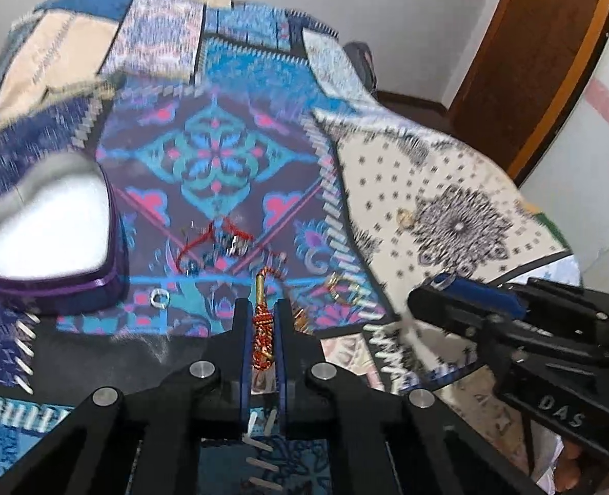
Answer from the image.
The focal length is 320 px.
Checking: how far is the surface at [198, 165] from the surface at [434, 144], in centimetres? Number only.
28.1
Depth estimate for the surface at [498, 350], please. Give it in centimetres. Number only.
10.6
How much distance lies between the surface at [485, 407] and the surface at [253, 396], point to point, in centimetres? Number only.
15.5
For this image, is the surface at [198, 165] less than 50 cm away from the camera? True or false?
true
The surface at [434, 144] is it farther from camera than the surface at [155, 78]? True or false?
true
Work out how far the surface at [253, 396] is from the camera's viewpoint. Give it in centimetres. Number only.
13.8
